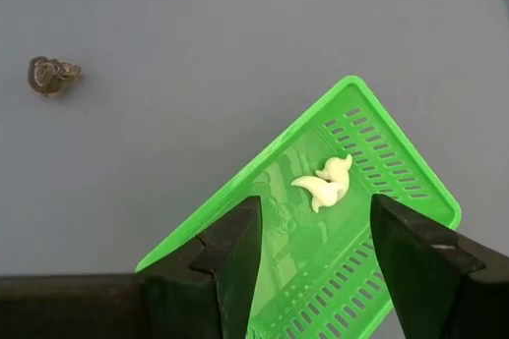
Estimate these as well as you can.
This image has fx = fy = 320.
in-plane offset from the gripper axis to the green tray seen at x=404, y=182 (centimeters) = right 6.5, then down 2.7
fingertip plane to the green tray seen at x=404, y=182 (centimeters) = 9.1
